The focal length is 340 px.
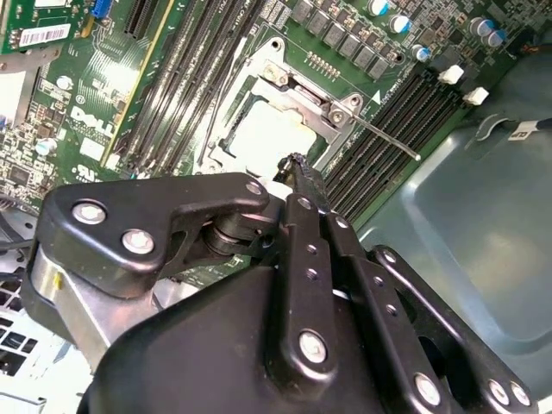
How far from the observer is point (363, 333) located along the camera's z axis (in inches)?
3.31

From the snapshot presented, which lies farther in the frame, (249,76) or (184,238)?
(249,76)

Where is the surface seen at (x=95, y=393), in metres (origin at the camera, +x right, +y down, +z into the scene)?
(-0.027, 0.028, 0.051)

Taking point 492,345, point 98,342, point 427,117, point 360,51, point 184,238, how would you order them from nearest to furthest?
point 98,342
point 184,238
point 492,345
point 360,51
point 427,117

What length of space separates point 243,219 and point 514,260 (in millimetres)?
122

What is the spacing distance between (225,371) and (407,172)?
0.20 metres

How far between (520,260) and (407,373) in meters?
0.11

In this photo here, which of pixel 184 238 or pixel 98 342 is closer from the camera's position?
pixel 98 342

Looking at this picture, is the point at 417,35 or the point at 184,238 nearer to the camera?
the point at 184,238

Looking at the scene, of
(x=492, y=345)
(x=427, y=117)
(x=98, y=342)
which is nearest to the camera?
(x=98, y=342)

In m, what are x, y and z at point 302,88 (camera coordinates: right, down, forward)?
(0.016, -0.066, 0.196)

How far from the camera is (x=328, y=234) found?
123 mm

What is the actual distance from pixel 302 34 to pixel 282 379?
17.7 centimetres

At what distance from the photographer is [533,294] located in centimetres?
13.5

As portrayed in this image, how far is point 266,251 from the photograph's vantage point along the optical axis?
0.12m

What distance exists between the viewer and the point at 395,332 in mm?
79

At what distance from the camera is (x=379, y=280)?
98mm

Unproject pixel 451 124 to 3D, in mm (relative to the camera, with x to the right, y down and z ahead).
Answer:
(110, -50, 212)

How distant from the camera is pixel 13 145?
220 millimetres

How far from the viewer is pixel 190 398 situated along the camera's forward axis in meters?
0.05

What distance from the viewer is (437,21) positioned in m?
0.18

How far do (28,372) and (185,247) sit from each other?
0.22 metres

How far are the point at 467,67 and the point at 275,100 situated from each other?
0.11m
